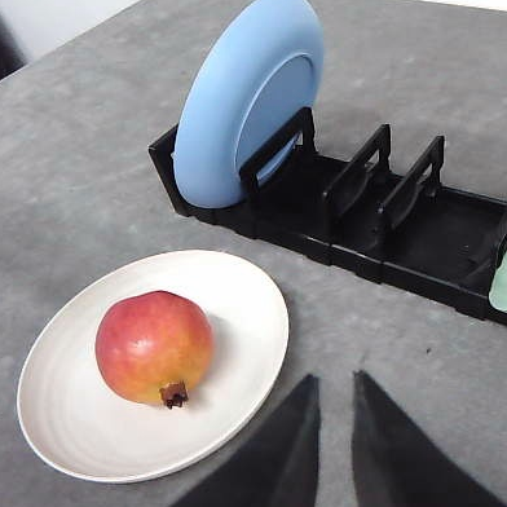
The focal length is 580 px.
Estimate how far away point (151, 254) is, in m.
0.55
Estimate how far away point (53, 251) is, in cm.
57.7
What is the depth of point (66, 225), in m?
0.60
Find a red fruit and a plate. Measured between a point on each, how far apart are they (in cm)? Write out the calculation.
Red fruit: at (155, 344), depth: about 38.5 cm
Plate: at (92, 435), depth: about 41.2 cm
Offset across the image: about 8.5 cm
Depth offset = 41.2 - 38.5 = 2.7 cm
Straight-line distance = sqrt(offset across the image^2 + depth offset^2) = sqrt(8.5^2 + 2.7^2) = 8.9 cm
